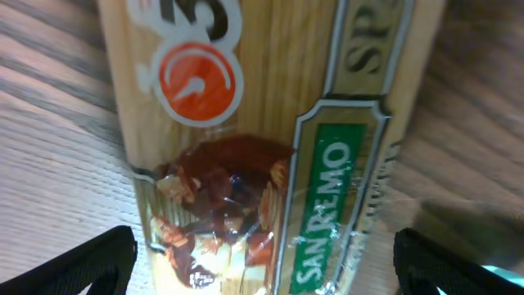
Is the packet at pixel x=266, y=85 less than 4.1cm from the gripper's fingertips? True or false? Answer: false
